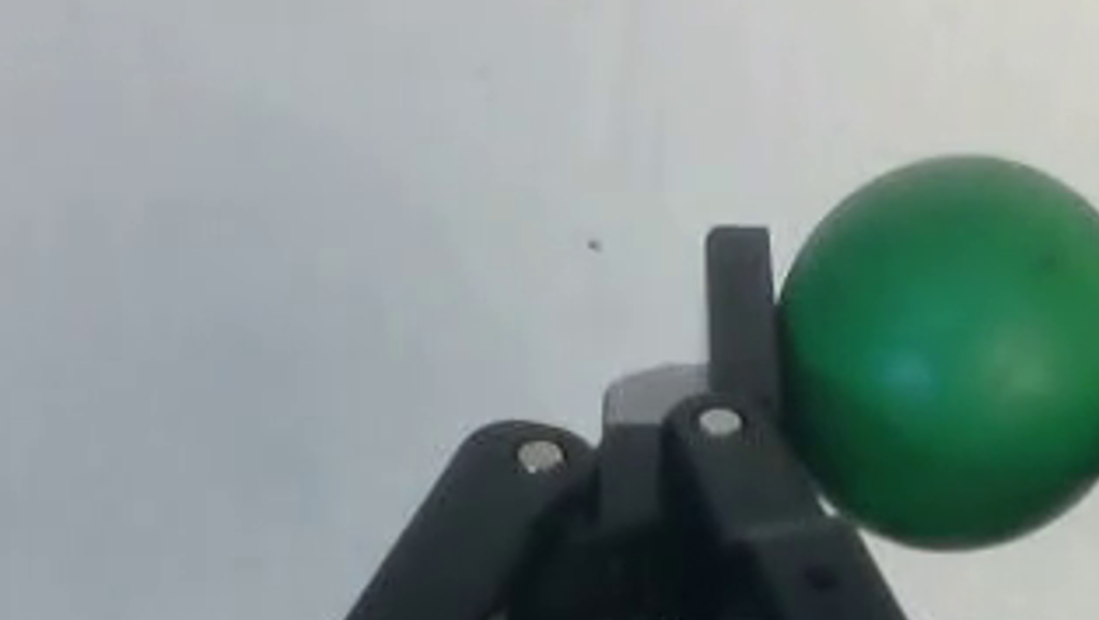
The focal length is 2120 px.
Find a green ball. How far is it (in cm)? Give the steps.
Position in the image: (957, 313)
Edge pixels: (966, 159), (966, 544)
Apparent size = 544 − 159 = 385 px
Real size ≈ 3.7 cm
Depth = focal length × real size ÷ apparent size = 2120 × 3.7 ÷ 385 = 20.4 cm
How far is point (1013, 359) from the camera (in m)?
0.194
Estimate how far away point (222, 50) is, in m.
0.466
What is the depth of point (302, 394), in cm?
51.7
